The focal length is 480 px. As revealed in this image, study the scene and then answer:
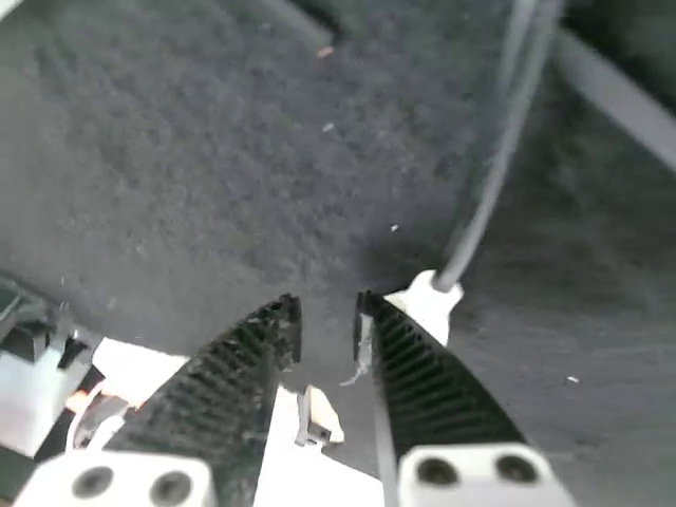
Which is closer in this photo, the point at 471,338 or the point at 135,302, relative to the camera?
the point at 471,338

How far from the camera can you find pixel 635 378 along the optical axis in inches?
5.11

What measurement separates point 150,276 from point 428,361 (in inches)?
4.55

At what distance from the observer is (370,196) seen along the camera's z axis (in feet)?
0.362

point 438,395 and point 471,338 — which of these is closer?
point 438,395

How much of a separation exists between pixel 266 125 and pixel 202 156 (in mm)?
23

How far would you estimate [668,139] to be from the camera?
78 millimetres

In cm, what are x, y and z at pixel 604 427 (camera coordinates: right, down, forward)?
(9.0, 5.9, 15.8)

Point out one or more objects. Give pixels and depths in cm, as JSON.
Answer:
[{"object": "white plug", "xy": [423, 302], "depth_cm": 12.6}]

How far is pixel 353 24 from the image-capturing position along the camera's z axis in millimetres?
80

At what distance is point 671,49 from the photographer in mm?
67

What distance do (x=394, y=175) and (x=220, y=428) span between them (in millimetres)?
61

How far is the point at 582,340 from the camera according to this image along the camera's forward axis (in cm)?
12.6

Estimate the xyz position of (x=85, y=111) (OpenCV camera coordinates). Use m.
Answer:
(-0.060, -0.033, 0.118)

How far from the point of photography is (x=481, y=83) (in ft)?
0.266

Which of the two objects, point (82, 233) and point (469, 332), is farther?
point (82, 233)

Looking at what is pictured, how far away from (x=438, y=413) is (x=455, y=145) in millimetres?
51

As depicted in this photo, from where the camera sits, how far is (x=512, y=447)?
0.264ft
